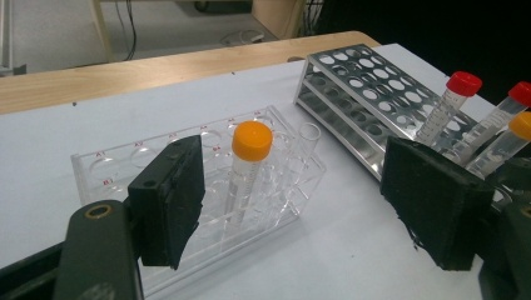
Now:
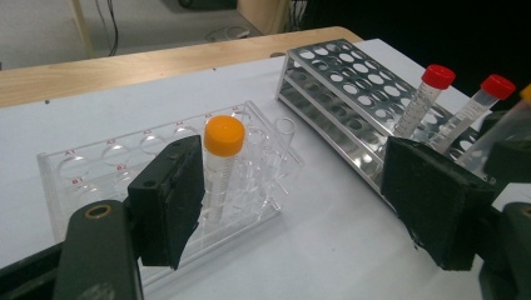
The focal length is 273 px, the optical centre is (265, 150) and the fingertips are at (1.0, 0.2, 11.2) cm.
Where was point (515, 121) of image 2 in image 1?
out of view
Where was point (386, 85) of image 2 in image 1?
[407, 91]
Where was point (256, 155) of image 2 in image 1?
[279, 160]
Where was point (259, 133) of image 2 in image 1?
[282, 138]
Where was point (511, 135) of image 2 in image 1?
out of view
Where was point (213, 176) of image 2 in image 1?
[237, 180]
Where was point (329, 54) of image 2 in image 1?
[349, 59]
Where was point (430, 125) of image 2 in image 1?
[453, 132]
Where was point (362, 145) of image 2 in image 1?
[381, 151]
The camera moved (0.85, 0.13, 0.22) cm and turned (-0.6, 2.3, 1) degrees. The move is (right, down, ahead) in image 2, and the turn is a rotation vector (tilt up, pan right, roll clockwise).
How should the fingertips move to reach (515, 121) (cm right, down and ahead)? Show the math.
In image 1: out of view, so can't triangulate
Depth by eye: about 13.5 cm
Right of the camera = (x - centre x) * depth / focal length = (515 - 265) * 13.5 / 273 = 12.4 cm
Down from the camera = (y - centre y) * depth / focal length = (121 - 150) * 13.5 / 273 = -1.4 cm
From the fingertips = (right, down, depth) - fingertips = (12.4, -1.4, 13.5) - (1.0, 0.2, 11.2) = (11.4, -1.6, 2.3) cm
Between the fingers? no
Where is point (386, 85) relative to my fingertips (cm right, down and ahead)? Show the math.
In image 1: (407, 91)
Lens distortion: small
Corrected for the turn = (407, 91) rotated by (0.6, -2.3, -1) degrees = (393, 87)
Shift in x = 393 - 386 = 7 px, too small to triangulate
Depth by eye: about 30.3 cm
Right of the camera = (x - centre x) * depth / focal length = (386 - 265) * 30.3 / 273 = 13.4 cm
Down from the camera = (y - centre y) * depth / focal length = (85 - 150) * 30.3 / 273 = -7.2 cm
From the fingertips = (right, down, depth) - fingertips = (13.4, -7.2, 30.3) - (1.0, 0.2, 11.2) = (12.4, -7.4, 19.1) cm
Between the fingers? no
